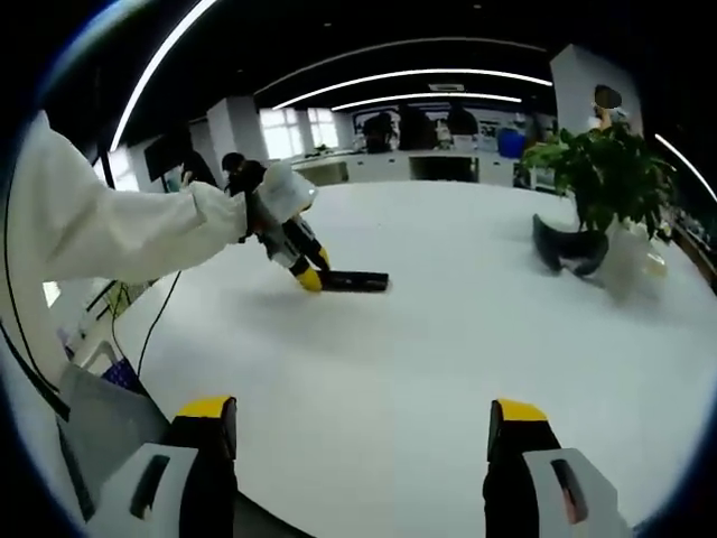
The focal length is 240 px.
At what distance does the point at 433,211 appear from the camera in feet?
2.074

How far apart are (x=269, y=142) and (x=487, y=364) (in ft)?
15.368

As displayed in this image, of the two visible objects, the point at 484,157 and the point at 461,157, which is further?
the point at 461,157

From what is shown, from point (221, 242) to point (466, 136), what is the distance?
3.190 metres

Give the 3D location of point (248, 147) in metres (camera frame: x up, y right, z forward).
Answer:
(2.308, -1.852, 3.079)

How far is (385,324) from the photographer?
1.009 ft

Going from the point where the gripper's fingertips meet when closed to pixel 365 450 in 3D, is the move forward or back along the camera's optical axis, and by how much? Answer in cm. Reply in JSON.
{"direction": "forward", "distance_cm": 5.1}

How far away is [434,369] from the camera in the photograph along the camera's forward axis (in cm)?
24.0

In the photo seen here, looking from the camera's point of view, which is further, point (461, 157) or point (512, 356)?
point (461, 157)

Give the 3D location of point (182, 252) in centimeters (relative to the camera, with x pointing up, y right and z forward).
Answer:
(4.6, -23.6, 24.6)

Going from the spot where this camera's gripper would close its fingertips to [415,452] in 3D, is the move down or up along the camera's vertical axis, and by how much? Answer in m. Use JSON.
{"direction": "down", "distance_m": 0.091}

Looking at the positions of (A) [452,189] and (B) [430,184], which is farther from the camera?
(B) [430,184]

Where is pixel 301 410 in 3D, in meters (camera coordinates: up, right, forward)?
(-0.130, -0.062, 0.220)

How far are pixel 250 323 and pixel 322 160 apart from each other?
9.981 feet

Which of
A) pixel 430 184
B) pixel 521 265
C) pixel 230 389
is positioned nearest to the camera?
pixel 230 389

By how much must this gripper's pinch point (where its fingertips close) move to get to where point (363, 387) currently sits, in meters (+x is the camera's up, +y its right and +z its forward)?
(-0.051, -0.008, 0.109)

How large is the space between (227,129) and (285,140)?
1.327m

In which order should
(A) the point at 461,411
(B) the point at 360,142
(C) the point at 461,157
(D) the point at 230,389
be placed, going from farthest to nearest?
1. (B) the point at 360,142
2. (C) the point at 461,157
3. (D) the point at 230,389
4. (A) the point at 461,411

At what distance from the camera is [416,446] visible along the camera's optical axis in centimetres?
17.4

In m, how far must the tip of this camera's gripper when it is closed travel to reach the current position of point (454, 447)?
0.120

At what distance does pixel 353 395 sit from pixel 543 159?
22.31 inches

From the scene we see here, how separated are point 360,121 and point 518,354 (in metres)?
5.247

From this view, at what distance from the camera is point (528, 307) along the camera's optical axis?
0.281 metres

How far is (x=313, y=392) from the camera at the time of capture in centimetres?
23.9

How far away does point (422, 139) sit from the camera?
8.551ft

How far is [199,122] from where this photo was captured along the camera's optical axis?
2.765 m

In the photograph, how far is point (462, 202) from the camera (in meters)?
0.678
